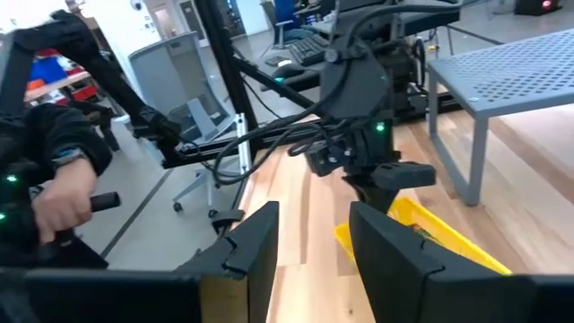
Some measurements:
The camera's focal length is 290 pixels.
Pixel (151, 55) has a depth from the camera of 164.2 centimeters.
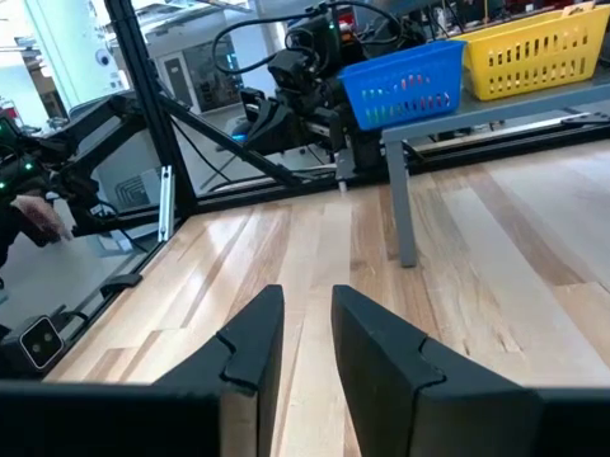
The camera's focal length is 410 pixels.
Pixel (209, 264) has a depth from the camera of 58.5 centimeters.
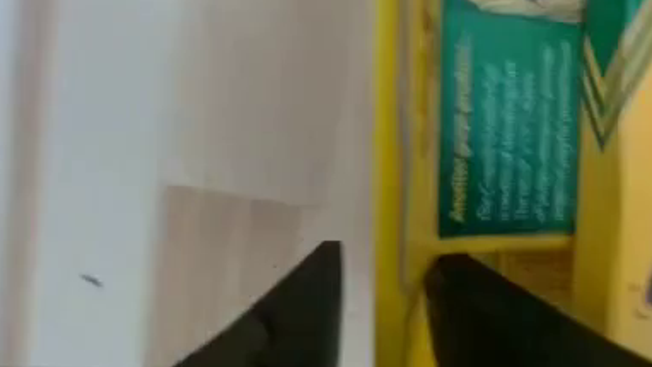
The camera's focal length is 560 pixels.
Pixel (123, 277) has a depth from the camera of 15.2 centimeters.
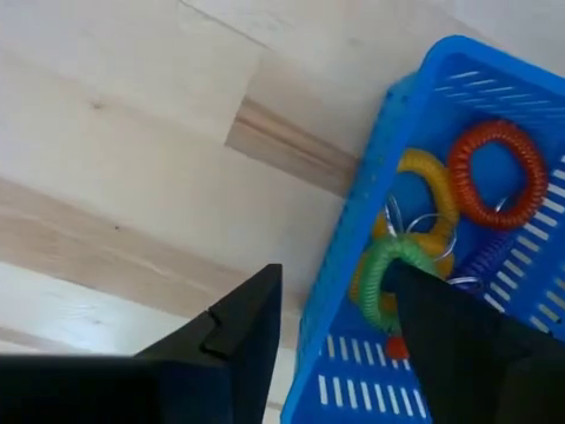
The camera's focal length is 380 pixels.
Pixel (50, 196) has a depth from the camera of 16.9 centimeters.
